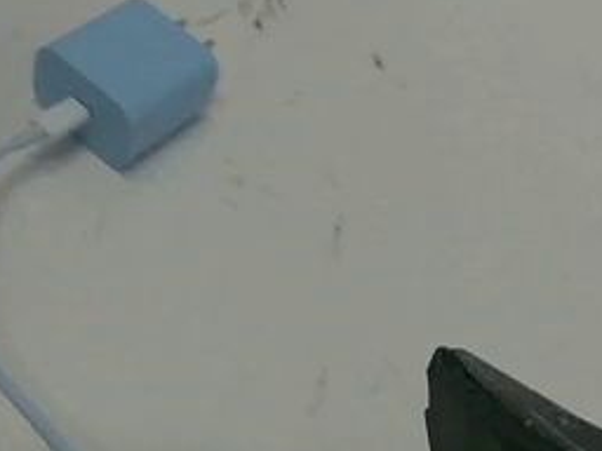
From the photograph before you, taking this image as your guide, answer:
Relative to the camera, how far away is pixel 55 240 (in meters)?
0.266

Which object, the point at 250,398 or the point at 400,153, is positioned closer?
the point at 250,398

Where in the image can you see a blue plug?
(128, 83)

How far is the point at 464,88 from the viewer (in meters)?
0.367

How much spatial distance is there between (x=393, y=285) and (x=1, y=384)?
0.416 feet

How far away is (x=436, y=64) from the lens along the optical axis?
369 mm

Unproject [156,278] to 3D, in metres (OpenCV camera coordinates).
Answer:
(-0.043, 0.016, 0.270)

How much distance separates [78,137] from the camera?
289mm

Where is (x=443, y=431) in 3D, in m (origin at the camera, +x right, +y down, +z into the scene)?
(0.021, 0.031, 0.142)

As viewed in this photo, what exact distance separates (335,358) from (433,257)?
57mm

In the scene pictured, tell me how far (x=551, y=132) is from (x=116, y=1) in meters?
0.173

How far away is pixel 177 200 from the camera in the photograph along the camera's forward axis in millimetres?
289

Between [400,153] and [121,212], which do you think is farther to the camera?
[400,153]

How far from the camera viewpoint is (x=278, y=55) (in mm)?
345

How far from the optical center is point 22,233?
26.4cm

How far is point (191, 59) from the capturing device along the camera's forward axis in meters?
0.293

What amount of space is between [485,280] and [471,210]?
0.096 feet

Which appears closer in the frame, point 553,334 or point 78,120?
point 78,120
